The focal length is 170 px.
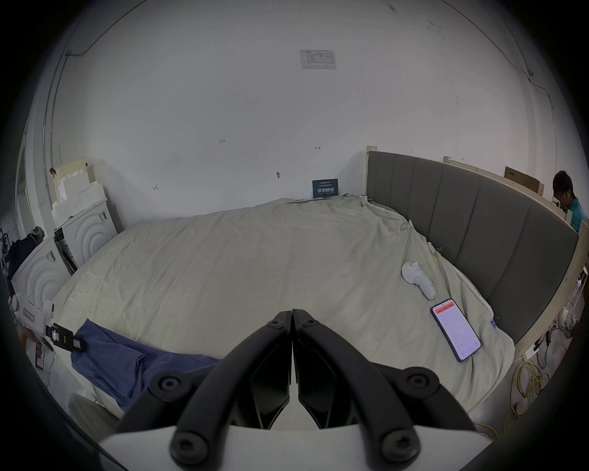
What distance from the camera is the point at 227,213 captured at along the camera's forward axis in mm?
1027

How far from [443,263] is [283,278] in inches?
19.16

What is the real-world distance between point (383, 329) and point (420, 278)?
18.4cm

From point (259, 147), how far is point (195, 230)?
63.7 cm

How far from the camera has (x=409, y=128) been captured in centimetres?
94.8

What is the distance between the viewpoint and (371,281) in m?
0.431

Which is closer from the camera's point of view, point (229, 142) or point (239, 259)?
point (239, 259)

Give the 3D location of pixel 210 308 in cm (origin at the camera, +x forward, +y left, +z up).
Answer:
(40.3, 22.4, -19.2)

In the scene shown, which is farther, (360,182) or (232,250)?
(360,182)

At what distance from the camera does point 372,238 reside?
594 mm

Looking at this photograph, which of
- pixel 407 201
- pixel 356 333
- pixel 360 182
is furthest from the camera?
pixel 360 182

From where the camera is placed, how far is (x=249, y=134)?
95.9 cm

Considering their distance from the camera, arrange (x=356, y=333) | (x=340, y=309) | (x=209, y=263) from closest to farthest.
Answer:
(x=356, y=333) → (x=340, y=309) → (x=209, y=263)

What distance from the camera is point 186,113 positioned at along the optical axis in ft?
2.731

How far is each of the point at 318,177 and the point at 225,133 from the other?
68.1 centimetres

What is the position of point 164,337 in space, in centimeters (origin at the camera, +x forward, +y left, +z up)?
(31.0, 33.1, -25.8)

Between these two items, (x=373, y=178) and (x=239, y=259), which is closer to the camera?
(x=239, y=259)

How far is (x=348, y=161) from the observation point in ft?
3.522

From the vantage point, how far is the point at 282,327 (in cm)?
8.3

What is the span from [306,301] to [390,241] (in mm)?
376

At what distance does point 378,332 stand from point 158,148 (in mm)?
1576

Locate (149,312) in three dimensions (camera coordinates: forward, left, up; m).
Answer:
(0.369, 0.434, -0.229)

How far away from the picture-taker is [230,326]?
35.9 centimetres
